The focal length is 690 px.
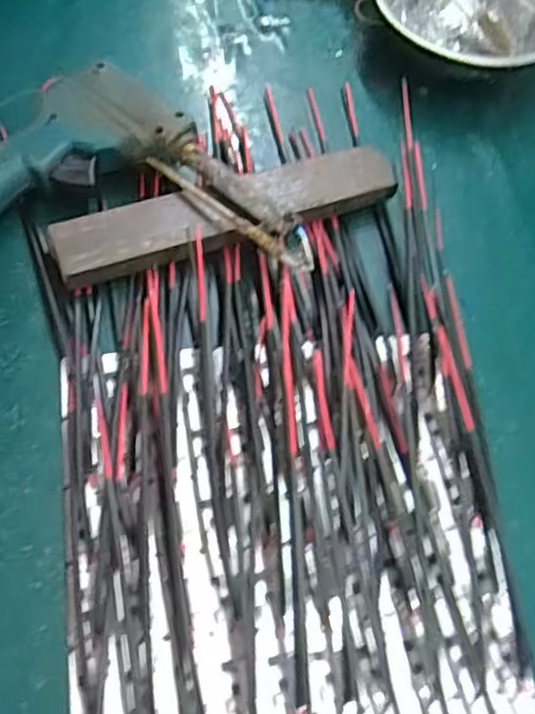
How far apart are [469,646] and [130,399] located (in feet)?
0.616

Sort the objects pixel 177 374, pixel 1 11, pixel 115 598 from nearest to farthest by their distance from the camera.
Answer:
pixel 115 598
pixel 177 374
pixel 1 11

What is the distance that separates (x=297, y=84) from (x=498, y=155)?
13.8 centimetres

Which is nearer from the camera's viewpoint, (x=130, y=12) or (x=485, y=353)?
(x=485, y=353)

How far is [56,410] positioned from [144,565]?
0.088 meters

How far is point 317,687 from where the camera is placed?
290 mm

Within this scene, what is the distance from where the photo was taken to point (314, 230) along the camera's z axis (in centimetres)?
40.0

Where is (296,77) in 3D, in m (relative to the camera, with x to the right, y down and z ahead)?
(0.017, -0.188, 0.473)

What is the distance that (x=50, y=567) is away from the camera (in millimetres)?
294

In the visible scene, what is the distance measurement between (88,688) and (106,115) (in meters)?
0.294

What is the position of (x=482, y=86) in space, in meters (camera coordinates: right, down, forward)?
(0.140, -0.182, 0.488)

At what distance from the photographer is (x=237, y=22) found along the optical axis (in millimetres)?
487

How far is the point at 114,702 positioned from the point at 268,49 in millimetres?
417

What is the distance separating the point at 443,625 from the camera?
1.028 ft

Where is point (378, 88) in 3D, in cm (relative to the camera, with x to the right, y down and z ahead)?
(7.1, -18.1, 48.0)

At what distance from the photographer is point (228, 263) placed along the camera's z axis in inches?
15.25

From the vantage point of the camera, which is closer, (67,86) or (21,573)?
(21,573)

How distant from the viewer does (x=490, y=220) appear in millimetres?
436

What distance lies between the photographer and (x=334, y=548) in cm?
31.9

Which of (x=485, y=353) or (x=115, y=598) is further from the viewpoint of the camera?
(x=485, y=353)

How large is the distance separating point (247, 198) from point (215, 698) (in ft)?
0.797

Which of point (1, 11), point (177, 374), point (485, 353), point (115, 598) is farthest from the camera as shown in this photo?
point (1, 11)

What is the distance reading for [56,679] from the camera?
27.2cm
